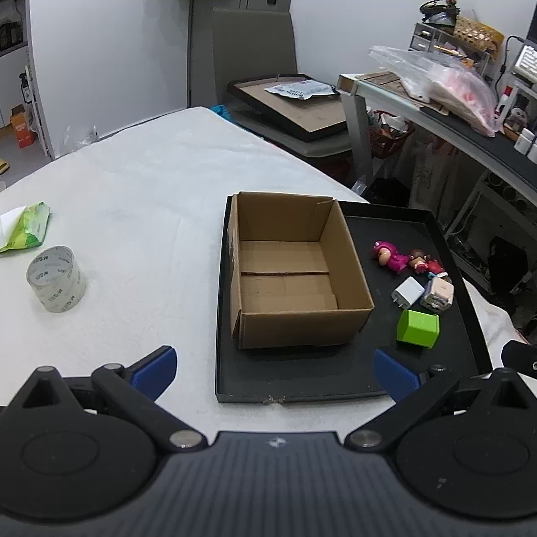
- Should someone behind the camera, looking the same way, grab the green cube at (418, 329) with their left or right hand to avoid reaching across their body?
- Right
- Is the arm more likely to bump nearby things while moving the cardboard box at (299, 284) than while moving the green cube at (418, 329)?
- Yes
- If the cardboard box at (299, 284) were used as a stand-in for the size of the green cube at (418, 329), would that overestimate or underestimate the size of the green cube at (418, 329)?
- Overestimate
